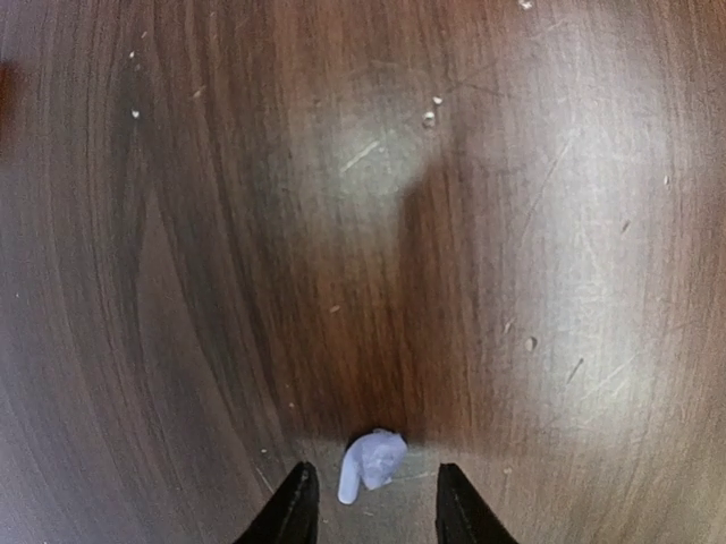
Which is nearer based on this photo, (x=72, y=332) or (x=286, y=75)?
(x=286, y=75)

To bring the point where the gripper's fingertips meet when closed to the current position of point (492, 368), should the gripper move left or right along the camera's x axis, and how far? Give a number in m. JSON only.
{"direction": "right", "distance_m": 0.032}

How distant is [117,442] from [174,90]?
0.137 meters

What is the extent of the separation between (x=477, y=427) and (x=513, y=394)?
0.015 metres

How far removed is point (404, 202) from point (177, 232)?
0.219 ft

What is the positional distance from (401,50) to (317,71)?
0.074ft

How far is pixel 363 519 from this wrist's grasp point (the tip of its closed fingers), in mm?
38

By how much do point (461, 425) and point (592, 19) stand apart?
123mm

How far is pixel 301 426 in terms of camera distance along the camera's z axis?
11.1 cm

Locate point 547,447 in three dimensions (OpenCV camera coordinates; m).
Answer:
(0.054, 0.050, 0.103)

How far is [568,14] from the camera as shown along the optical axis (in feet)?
0.253

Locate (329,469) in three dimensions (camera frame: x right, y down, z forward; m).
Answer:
(-0.014, 0.060, 0.113)

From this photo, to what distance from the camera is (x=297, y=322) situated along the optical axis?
104 millimetres

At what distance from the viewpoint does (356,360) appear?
104mm

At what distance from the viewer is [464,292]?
96 millimetres

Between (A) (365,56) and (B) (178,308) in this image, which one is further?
(B) (178,308)

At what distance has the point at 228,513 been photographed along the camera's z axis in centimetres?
12.5

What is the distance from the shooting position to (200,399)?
114mm

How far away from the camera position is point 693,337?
9.0 cm

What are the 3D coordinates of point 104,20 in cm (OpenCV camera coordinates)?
(-9.6, -9.4, 9.1)

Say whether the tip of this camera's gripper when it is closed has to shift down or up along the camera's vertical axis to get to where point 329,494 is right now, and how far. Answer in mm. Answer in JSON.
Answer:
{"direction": "down", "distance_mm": 18}

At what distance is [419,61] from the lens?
3.38 inches

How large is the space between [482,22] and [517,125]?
3.0 cm

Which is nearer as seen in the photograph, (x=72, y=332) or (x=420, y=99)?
(x=420, y=99)

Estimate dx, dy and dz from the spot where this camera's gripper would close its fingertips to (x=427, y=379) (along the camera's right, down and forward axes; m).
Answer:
(0.014, -0.027, 0.009)
